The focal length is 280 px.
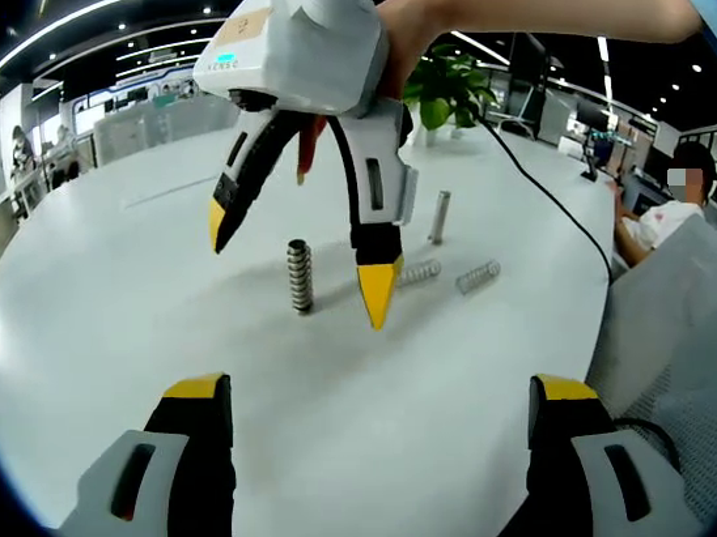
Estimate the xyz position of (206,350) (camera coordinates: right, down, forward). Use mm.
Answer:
(-106, 57, 166)

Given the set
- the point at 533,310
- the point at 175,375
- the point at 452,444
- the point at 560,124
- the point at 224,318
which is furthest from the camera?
the point at 560,124

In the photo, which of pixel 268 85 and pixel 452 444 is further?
pixel 452 444

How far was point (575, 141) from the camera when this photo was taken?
3207 mm

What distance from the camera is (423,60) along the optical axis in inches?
20.33

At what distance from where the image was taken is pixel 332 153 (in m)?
0.562

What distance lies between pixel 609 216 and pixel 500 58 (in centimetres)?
602.8

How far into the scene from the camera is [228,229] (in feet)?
0.635

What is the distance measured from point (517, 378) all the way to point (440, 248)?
0.160m

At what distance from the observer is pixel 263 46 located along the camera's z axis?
2.58 inches

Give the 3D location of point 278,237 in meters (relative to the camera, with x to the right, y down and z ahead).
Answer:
(-0.085, -0.033, 0.284)

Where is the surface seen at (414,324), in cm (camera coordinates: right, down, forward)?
(4.1, 4.1, 19.8)

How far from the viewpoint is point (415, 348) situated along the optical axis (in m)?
0.181

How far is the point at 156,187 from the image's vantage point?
0.406 meters

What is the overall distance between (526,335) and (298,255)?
0.183 m

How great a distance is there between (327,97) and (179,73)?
658.2 cm

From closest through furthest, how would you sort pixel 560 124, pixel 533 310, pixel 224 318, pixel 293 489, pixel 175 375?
pixel 293 489, pixel 175 375, pixel 224 318, pixel 533 310, pixel 560 124

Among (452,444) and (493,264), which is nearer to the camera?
(452,444)

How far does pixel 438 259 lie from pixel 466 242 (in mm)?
56

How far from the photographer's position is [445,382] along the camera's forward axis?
0.159 metres

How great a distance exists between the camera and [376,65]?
0.101 meters

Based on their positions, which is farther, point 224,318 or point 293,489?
point 224,318

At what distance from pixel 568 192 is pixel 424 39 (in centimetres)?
66.4
